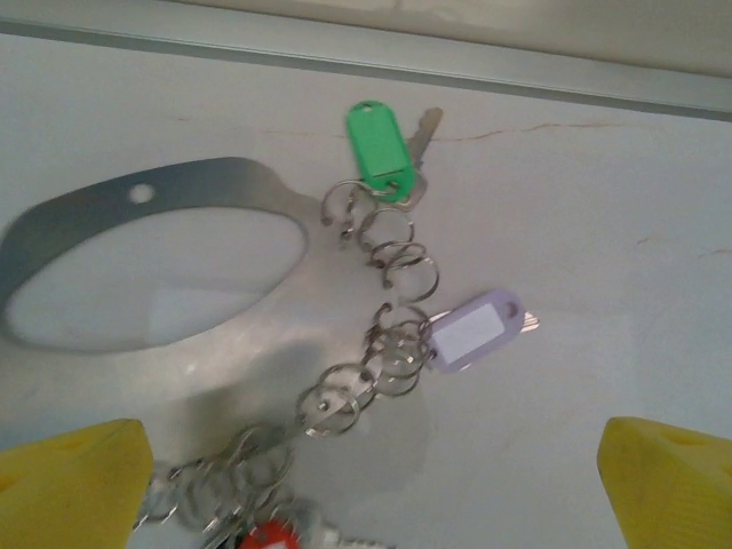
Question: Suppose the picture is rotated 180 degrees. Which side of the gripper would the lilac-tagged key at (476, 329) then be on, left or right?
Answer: left

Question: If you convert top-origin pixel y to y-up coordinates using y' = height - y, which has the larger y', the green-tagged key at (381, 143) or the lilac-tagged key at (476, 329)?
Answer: the green-tagged key

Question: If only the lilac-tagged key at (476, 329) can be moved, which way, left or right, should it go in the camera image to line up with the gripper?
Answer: left

